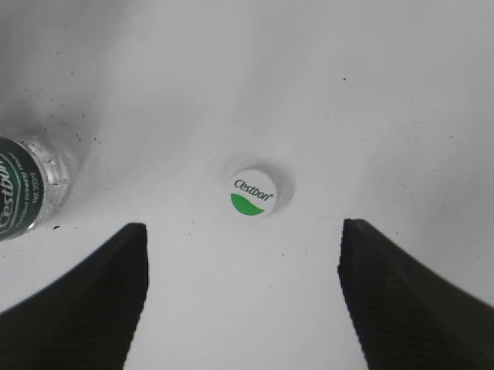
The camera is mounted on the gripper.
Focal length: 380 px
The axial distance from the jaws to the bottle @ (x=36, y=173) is 91 millimetres.
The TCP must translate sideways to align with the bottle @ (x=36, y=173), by 111 millimetres to the left.
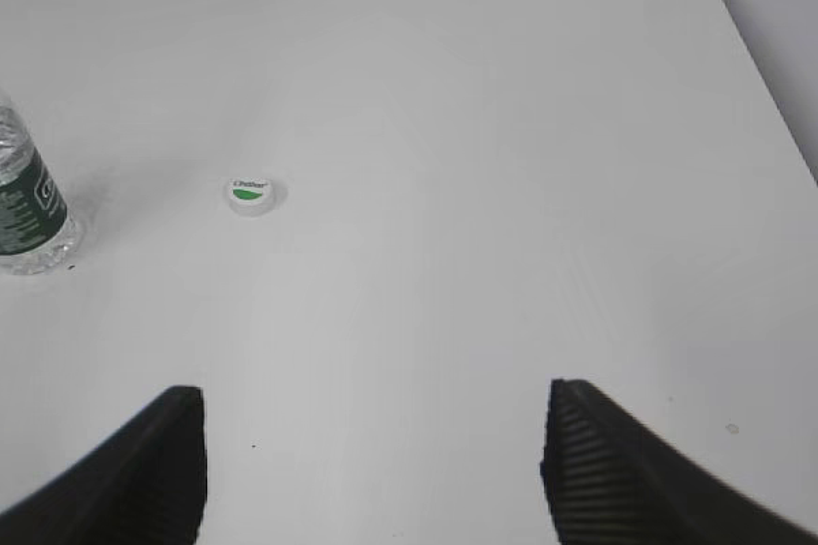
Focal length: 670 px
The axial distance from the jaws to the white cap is 338 millimetres.
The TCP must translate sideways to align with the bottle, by 198 millimetres to the left.
